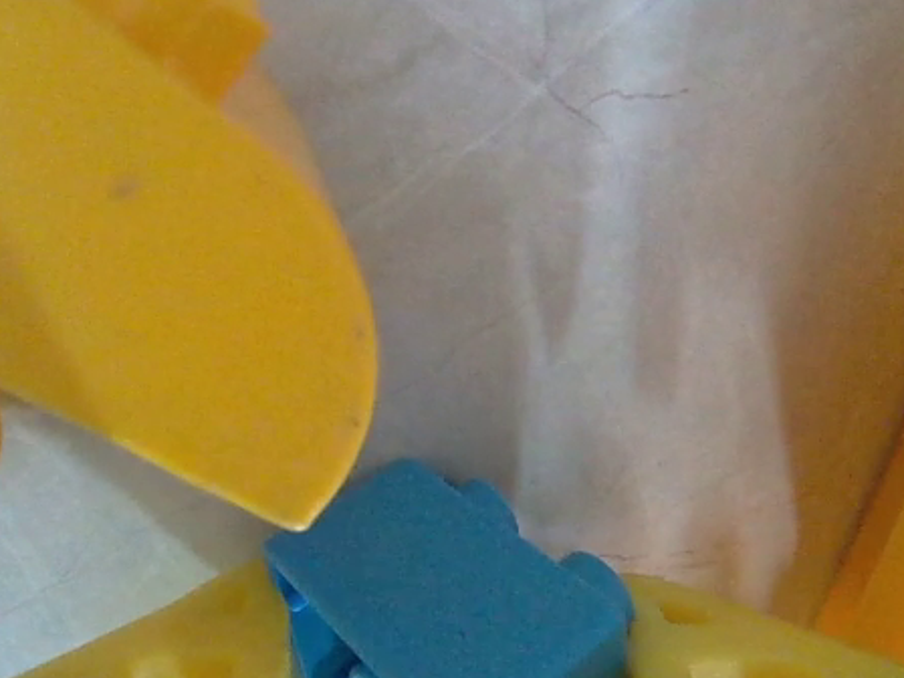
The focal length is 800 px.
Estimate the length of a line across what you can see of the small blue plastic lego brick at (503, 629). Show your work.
Real span ≈ 3.3 cm
Endpoints: (291, 629), (626, 629)
Apparent span = 626 - 291 = 335 px
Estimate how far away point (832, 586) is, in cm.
12.0
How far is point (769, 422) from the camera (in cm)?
10.1
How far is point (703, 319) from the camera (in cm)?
9.1
